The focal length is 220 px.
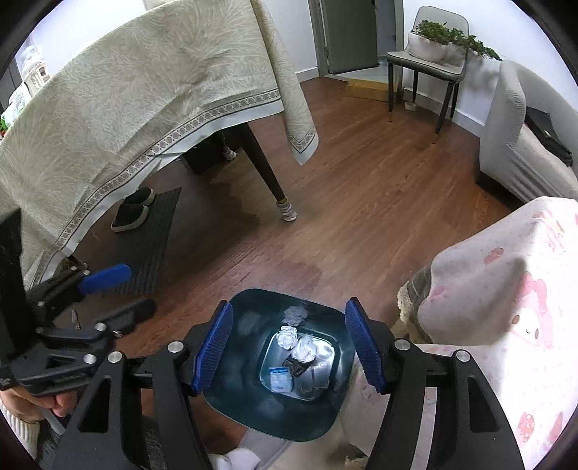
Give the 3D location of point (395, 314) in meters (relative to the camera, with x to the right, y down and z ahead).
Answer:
(0.305, 0.199, 0.558)

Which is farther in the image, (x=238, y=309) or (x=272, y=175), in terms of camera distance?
(x=272, y=175)

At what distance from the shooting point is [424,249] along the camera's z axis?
2.101 feet

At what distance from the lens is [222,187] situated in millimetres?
946

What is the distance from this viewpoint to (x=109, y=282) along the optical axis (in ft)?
0.522

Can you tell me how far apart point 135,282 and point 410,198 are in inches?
45.61

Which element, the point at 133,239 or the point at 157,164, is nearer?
the point at 157,164

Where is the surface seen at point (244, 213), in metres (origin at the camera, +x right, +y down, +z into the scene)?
(-0.171, -0.119, 0.844)

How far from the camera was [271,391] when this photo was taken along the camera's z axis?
486 mm

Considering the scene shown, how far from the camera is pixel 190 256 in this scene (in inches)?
30.71

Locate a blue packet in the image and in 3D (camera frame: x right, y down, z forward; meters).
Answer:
(281, 379), at (-0.018, 0.342, 0.489)

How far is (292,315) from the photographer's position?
493 millimetres

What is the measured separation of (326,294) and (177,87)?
24.29 inches

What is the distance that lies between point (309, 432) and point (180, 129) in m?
0.546

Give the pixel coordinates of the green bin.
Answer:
(327,415)

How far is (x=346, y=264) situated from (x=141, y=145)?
2.013ft

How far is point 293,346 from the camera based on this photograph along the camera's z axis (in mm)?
533

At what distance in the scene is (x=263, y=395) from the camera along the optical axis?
1.562ft

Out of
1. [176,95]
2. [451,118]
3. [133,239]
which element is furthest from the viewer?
[451,118]

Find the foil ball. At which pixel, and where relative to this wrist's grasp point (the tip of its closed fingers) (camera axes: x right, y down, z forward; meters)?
[303, 350], offset (0.039, 0.239, 0.403)

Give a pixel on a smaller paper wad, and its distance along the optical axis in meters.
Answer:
(288, 336), 0.529 meters
